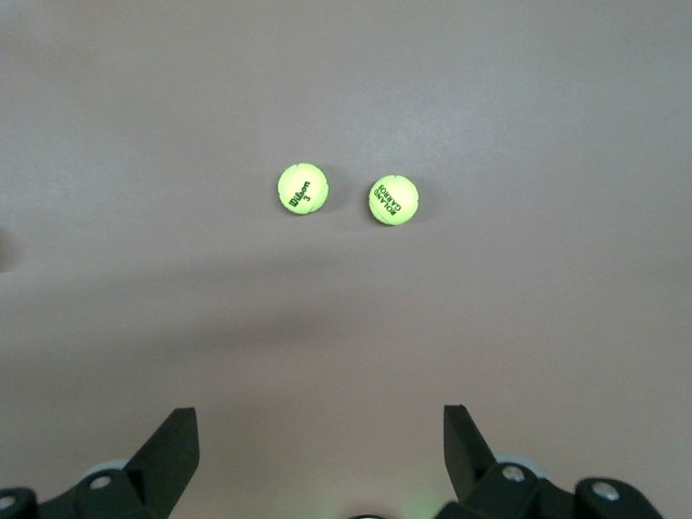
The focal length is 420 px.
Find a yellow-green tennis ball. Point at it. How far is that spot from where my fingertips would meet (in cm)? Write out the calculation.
Where the fingertips would meet: pixel (320, 413), depth ≈ 16.4 cm
Yellow-green tennis ball: pixel (393, 197), depth ≈ 55.3 cm
Ahead = object depth − fingertip depth = 55.3 − 16.4 = 38.9 cm
Right of the fingertips ≈ 7.0 cm
Down from the fingertips ≈ -14.4 cm
Distance = √(ahead² + right² + down²) = √(38.9² + 7.0² + (-14.4)²) = 42.1 cm
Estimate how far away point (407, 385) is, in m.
0.67
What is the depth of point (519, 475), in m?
0.10
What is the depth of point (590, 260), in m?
0.63
